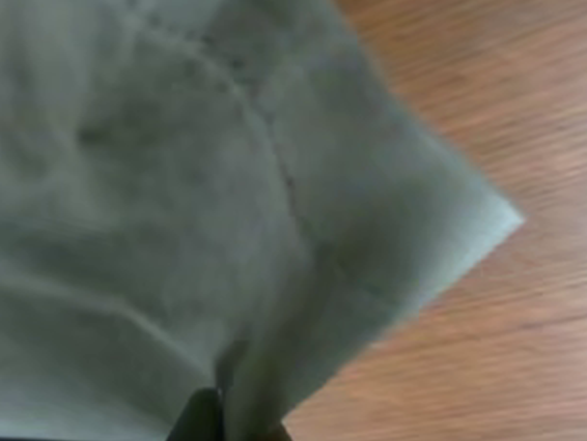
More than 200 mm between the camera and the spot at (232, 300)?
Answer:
nope
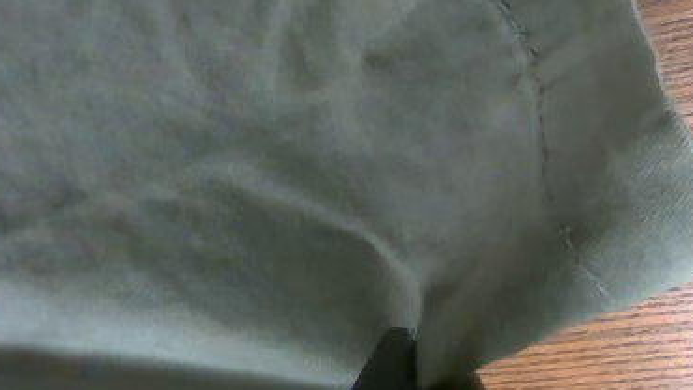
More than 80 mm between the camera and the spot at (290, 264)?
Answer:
yep
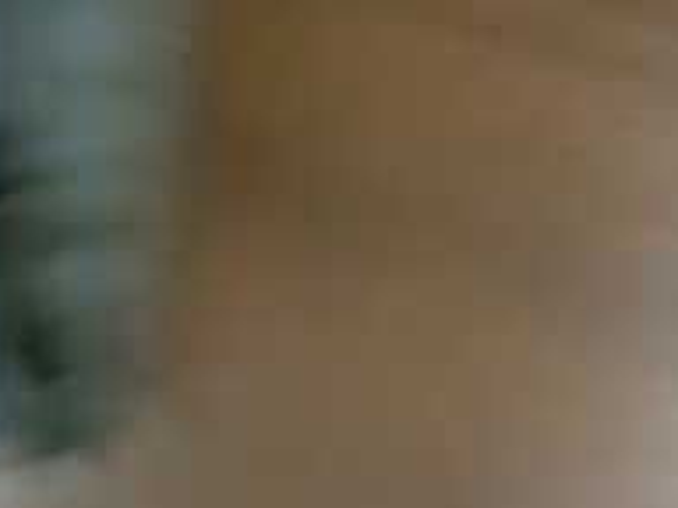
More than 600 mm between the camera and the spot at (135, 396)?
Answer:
nope
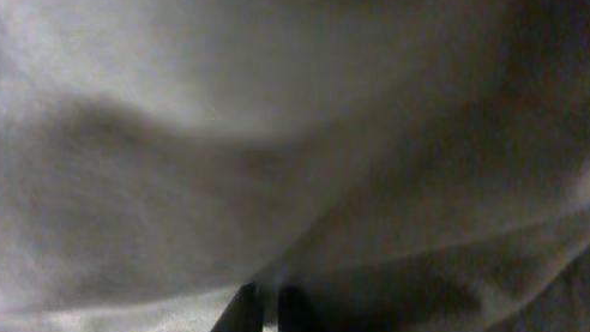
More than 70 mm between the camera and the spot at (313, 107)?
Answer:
yep
